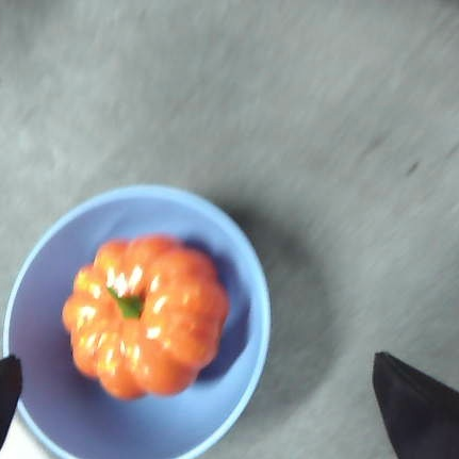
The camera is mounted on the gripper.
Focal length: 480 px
Along the approach vector, what's the offset from the TCP to the pumpkin located at (146, 313)? [m] Just the number.
0.090
if the hand moves 0.26 m straight ahead, does it still fall short of the bowl located at (39, 357)
Reply YES or NO.
NO
Find the left/right offset of the bowl located at (39, 357) relative to the tips of the gripper. [m] Just the number. Positive means right.
-0.082
Lateral offset, tool tip to the pumpkin located at (146, 313)? [m] Just the number. Positive means right.
-0.023
